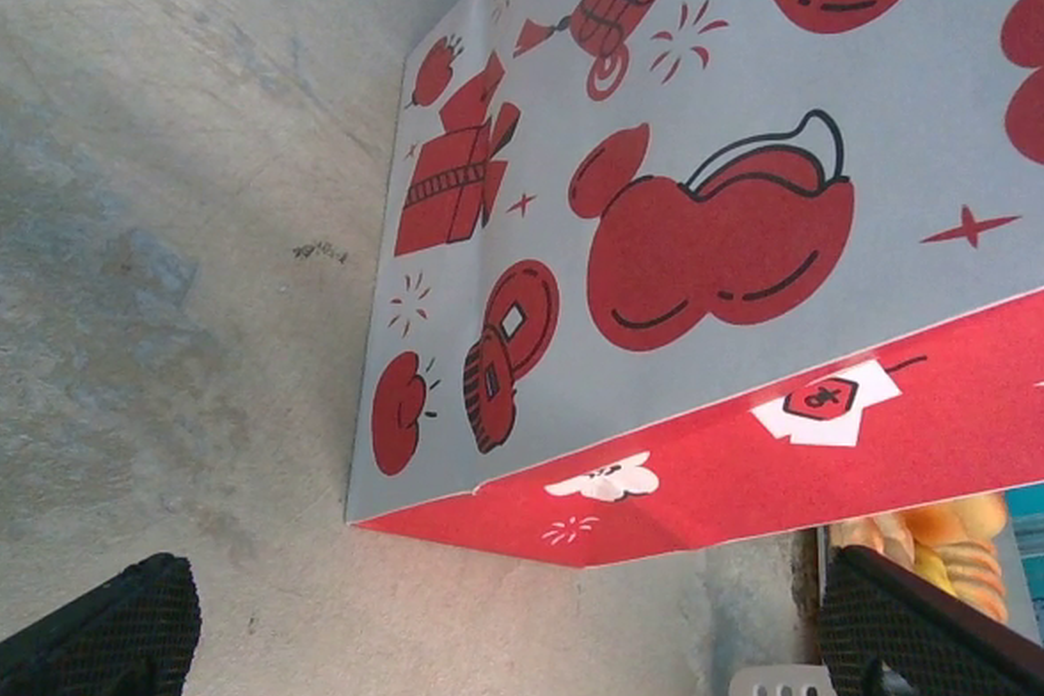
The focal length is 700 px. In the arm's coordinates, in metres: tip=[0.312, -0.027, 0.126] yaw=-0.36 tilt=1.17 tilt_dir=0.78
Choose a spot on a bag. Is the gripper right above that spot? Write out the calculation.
Bag: pixel (696, 187)
Where the gripper would land: (177, 655)
Offset right in the picture ≈ 0.039 m
Offset up in the picture ≈ 0.085 m
Picture right, in the arm's axes = (cos(yaw), sin(yaw)) = (cos(-0.36), sin(-0.36)) = (0.936, -0.352)
Picture up, in the arm's axes = (-sin(yaw), cos(yaw)) = (0.352, 0.936)
Move = offset right × picture right + offset up × picture up = 0.039 × (0.936, -0.352) + 0.085 × (0.352, 0.936) = (0.066, 0.066) m
New position = tip + move = (0.312, -0.027) + (0.066, 0.066) = (0.378, 0.039) m
Length of the move = √(0.066² + 0.066²) = 0.093 m
Lined up (within 0.02 m)? 0.093 ≥ 0.02, so no
